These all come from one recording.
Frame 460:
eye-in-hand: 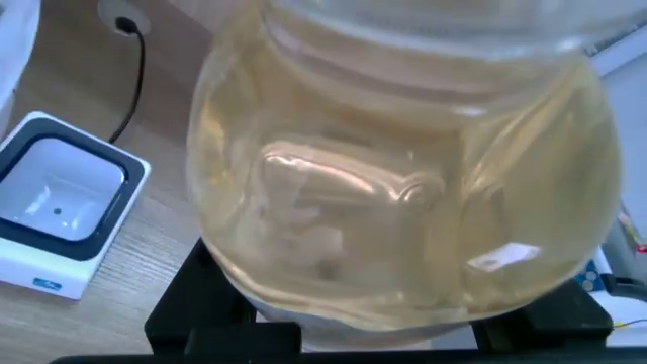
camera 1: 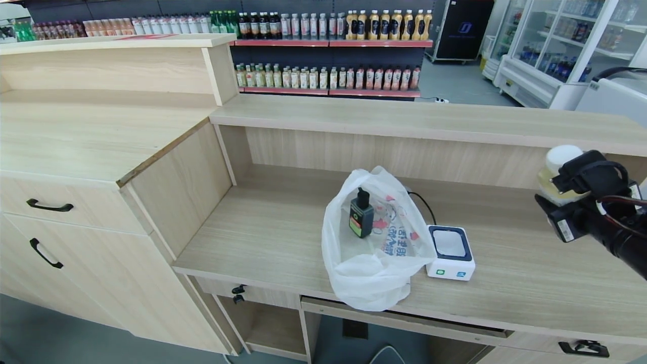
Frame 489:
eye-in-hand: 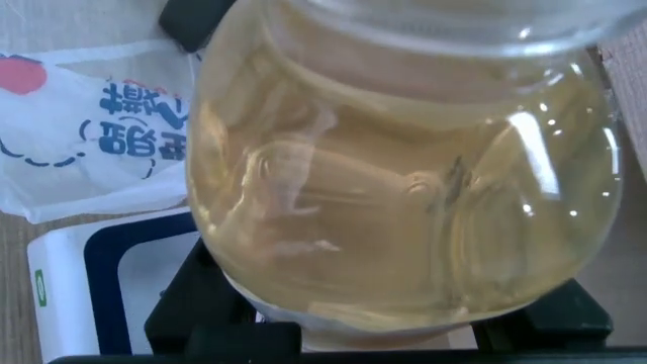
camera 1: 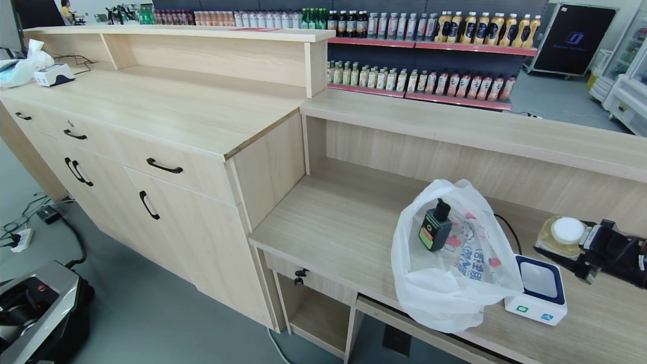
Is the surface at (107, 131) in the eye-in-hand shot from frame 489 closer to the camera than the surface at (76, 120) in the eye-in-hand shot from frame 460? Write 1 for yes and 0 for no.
1
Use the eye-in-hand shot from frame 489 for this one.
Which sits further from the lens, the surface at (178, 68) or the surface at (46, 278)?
The surface at (178, 68)
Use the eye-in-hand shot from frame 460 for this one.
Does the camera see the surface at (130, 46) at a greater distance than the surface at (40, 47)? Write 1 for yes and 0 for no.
1
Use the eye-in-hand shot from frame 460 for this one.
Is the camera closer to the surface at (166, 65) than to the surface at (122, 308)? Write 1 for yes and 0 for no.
0
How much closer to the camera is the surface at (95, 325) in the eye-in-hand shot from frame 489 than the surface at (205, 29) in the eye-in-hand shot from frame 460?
34.8 centimeters
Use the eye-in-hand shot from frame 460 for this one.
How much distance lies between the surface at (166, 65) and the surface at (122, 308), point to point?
~29.3 centimeters
